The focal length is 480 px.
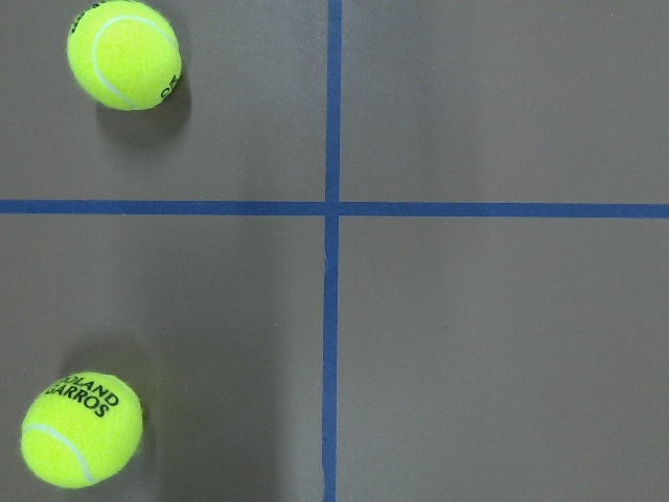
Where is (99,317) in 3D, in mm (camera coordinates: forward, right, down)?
(343, -167, 49)

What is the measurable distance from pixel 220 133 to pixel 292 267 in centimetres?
11.0

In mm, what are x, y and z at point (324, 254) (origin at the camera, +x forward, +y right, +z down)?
(345, -7, 4)

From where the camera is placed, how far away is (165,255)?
34.5cm

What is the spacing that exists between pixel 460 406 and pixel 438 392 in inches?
0.71

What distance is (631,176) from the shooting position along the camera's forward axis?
1.139ft

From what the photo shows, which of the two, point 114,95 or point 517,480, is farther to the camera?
point 517,480

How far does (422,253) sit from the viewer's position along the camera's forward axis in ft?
1.131

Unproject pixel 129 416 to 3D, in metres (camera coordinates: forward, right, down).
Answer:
(0.301, -0.128, 0.105)

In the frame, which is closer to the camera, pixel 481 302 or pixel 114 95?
pixel 114 95

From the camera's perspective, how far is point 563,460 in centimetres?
33.9

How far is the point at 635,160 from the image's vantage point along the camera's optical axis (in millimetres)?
347

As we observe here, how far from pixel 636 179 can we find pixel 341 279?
22.5 centimetres

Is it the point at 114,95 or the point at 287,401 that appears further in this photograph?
the point at 287,401

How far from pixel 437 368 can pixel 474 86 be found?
20.5cm

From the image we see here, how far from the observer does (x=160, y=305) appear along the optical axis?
1.127ft

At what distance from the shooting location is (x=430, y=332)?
0.342 metres

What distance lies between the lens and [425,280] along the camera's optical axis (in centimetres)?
34.4

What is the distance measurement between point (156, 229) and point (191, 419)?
13.7cm

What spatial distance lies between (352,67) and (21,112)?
0.798ft

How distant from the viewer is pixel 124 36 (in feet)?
0.941
